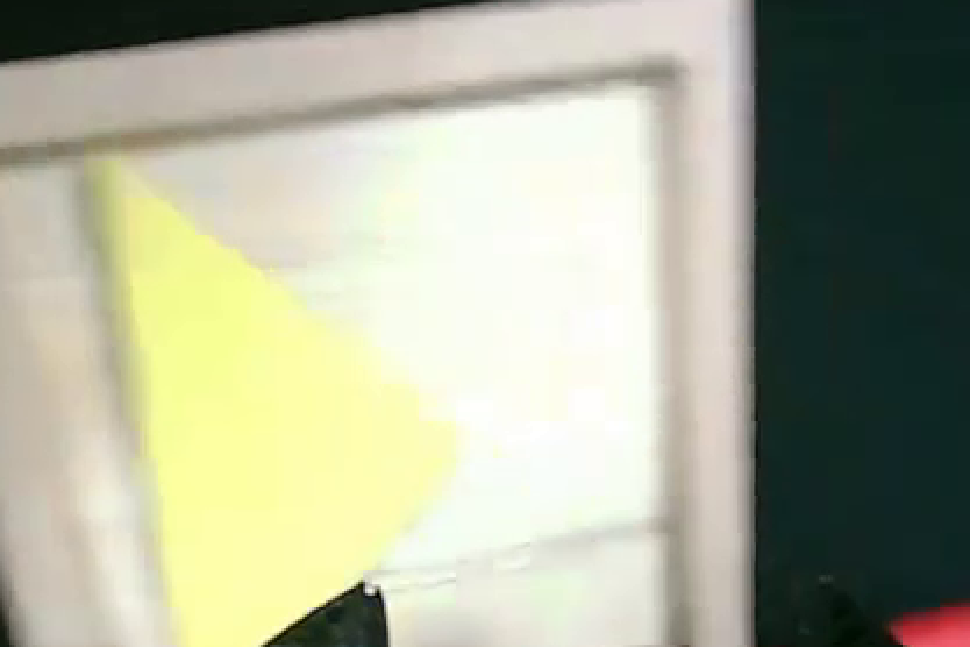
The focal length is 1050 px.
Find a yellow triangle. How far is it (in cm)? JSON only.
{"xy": [294, 459], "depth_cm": 17.3}
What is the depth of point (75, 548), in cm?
16.7
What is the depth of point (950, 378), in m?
0.205
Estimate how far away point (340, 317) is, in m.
0.168
